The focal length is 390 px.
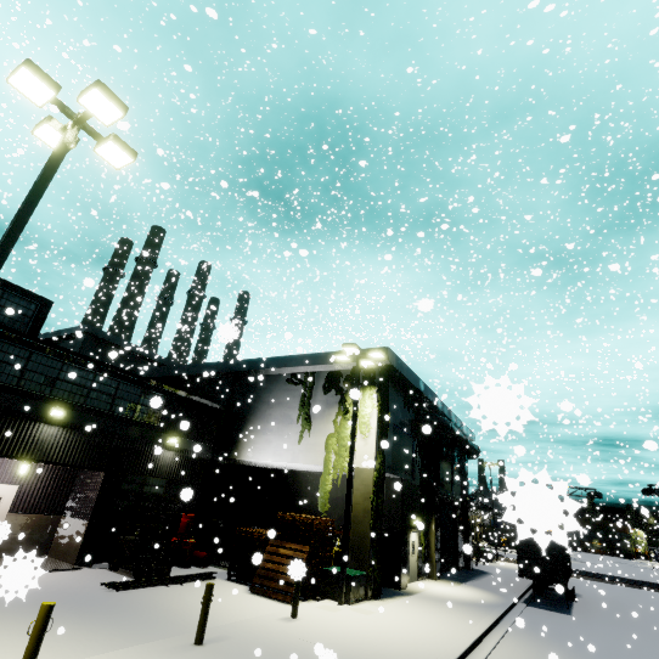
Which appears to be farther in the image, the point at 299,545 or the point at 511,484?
the point at 299,545

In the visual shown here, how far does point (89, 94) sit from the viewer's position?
278 inches

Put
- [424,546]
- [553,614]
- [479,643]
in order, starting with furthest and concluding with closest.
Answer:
[424,546], [553,614], [479,643]

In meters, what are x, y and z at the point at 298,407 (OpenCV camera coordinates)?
(-1.77, 4.41, 22.11)

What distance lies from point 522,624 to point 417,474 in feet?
66.3

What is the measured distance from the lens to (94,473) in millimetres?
17154

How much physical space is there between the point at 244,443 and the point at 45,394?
10.8 m

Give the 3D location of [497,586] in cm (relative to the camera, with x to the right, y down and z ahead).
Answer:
(1030, 1578, 2526)

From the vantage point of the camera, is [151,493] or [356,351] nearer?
[356,351]

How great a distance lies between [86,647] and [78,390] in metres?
10.2

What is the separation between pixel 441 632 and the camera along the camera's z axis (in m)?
13.3

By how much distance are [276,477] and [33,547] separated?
42.5 feet

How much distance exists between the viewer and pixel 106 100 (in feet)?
23.4

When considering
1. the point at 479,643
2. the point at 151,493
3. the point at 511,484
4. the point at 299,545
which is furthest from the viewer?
the point at 151,493

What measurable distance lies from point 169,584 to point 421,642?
29.4 feet

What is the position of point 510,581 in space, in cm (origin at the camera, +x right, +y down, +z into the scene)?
(1241, 1739, 2839)

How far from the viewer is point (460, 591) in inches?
849

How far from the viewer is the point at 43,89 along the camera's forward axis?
7043 millimetres

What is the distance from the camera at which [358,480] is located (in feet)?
60.2

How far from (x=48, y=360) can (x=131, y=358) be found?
27.4m

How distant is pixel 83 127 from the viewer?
7818 mm

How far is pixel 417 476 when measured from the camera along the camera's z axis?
2500 cm

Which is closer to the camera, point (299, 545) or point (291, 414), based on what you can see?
point (299, 545)
